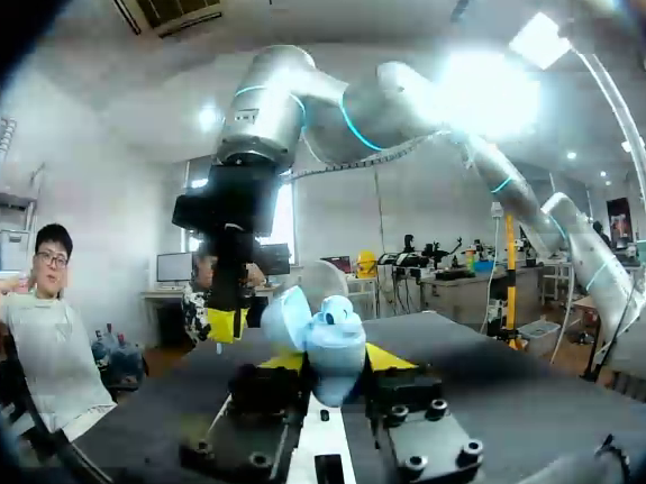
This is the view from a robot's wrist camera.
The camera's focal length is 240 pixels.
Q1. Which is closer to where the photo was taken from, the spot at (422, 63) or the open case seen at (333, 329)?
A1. the open case seen at (333, 329)

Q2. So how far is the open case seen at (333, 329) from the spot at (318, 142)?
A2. 0.283 m

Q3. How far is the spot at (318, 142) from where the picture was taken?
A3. 0.312 m

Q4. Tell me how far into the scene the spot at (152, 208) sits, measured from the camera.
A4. 2.467 m

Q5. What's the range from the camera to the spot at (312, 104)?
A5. 0.272 m

